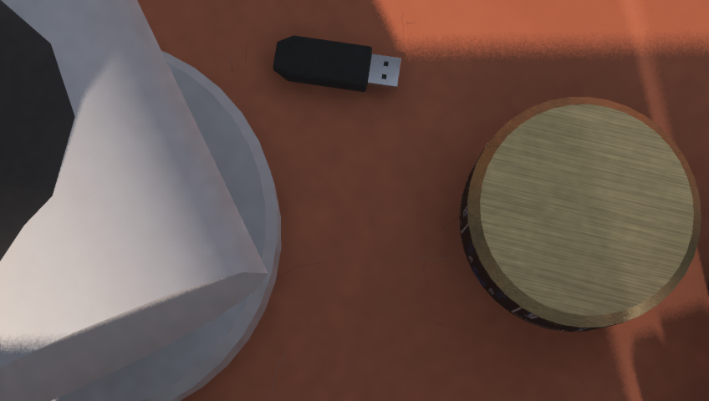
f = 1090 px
Is the can at column 580, row 215's width under 4cm? no
How wide do my fingers need to spread to hold the USB stick at column 334, row 64? Answer in a sentence. I'd estimate 1.8cm.
Estimate how far from the lens the can at column 580, row 215 is. Tell me briefly. Looks like 39.2cm.
The USB stick at column 334, row 64 — depth? Tell me briefly. 42.7cm, roughly.
how big is the USB stick at column 334, row 64 lengthwise
Tell me briefly. Around 4.9cm, longest side.
